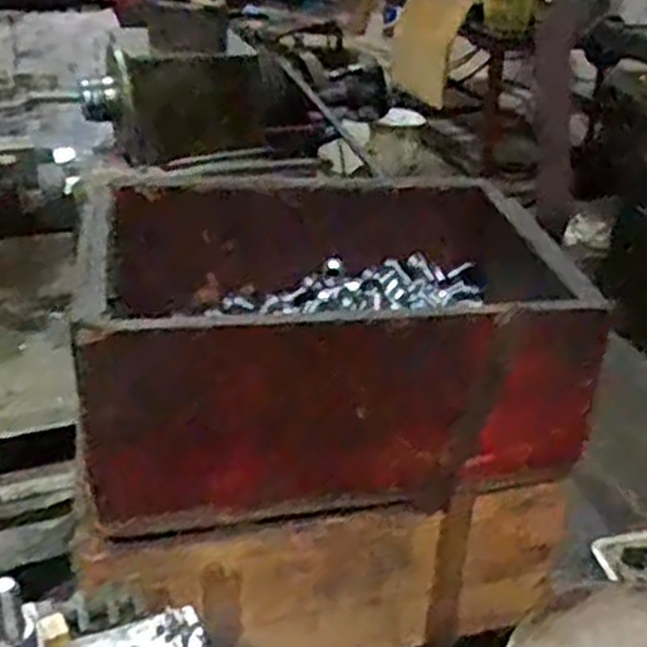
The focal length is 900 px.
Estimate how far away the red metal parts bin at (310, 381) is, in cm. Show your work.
Opposite edges: (72, 354), (604, 354)
True span ≈ 41.3 cm
Apparent span = 604 - 72 = 532 px
Depth = focal length × true span / apparent span = 900 × 41.3 / 532 = 69.9 cm
